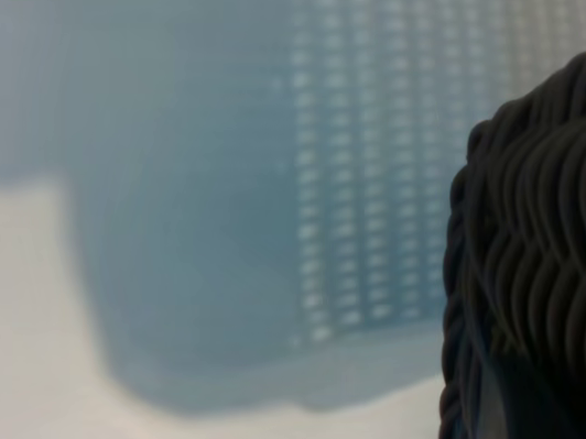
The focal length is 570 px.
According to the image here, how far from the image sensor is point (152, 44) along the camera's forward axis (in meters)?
0.198

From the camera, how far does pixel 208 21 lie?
20.6 centimetres

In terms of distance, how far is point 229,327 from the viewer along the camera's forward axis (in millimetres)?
219

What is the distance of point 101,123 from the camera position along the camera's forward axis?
0.194m

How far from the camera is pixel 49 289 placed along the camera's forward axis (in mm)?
191

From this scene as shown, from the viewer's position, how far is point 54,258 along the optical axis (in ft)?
0.626

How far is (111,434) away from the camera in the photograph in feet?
0.674

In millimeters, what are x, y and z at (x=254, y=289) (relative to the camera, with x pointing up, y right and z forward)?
(-27, -15, 222)

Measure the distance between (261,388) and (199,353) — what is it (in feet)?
0.101

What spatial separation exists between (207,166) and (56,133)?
0.051 metres

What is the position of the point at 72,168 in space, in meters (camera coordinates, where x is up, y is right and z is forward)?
(0.017, -0.073, 0.191)

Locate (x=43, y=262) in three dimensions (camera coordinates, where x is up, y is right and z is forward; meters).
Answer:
(-0.014, -0.082, 0.190)

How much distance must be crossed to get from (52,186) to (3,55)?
0.043m

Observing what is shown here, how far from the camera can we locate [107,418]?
0.204 metres

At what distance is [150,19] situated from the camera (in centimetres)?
19.7

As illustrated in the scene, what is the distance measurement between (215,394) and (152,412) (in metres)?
0.024

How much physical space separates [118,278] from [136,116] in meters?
0.057

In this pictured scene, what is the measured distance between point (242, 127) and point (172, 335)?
0.081m
